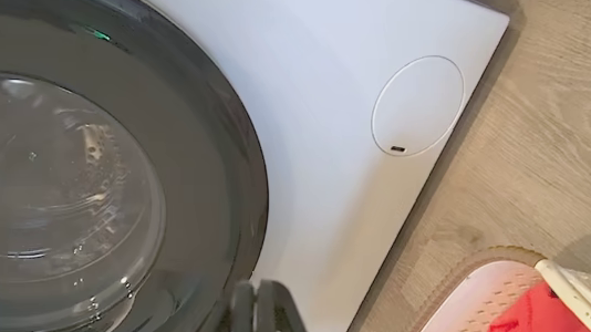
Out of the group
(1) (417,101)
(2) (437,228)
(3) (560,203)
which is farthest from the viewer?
(2) (437,228)

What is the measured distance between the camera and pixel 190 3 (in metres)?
0.463

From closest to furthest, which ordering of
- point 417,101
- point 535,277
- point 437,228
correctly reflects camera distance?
point 535,277 < point 417,101 < point 437,228

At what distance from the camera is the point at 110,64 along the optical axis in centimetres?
42.9

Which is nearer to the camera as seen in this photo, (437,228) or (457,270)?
(457,270)

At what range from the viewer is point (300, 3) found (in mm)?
500

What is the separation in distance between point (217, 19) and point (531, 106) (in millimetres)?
337

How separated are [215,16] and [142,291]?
30.1 cm

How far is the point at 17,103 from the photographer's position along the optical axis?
45.8cm

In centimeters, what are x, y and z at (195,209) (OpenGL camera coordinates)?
(-10.0, -4.3, -53.4)

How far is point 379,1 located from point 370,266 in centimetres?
33.1

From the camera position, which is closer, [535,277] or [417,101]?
[535,277]

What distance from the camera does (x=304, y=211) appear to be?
0.616 meters

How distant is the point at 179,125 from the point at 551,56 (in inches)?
14.98

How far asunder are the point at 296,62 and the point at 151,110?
0.144 metres

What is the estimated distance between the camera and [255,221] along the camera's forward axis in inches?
21.71

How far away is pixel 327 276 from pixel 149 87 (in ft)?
1.137

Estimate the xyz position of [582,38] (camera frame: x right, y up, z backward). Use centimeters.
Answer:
(27.3, 12.2, -55.4)

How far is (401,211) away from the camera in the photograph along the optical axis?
67.7cm

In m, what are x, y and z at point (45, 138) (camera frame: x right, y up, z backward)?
(-0.230, 0.025, -0.487)

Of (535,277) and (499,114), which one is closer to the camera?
(535,277)

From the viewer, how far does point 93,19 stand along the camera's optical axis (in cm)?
40.0

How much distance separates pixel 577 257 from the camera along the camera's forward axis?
517 mm
